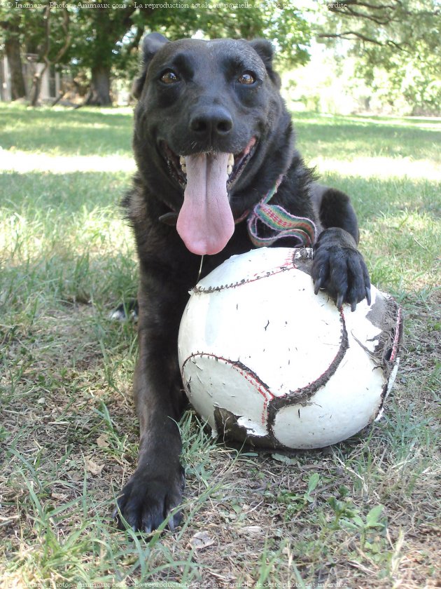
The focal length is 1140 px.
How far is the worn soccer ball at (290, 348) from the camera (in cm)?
104.0
